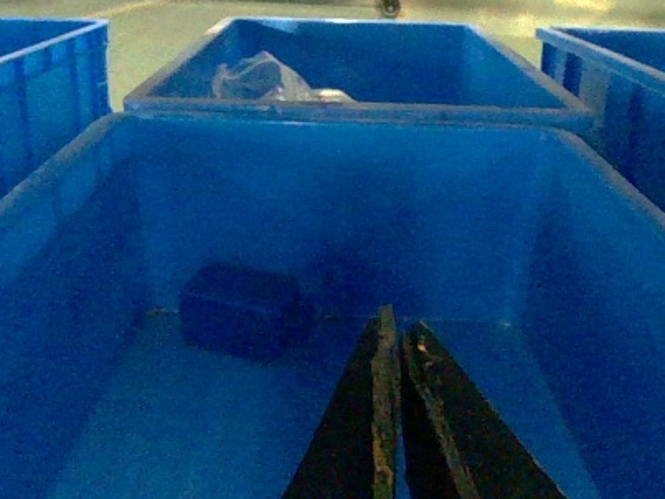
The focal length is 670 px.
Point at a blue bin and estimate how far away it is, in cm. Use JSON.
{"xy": [446, 85], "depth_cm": 91.9}
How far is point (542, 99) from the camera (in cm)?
57.1
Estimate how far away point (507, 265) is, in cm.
48.9
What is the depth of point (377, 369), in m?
0.085
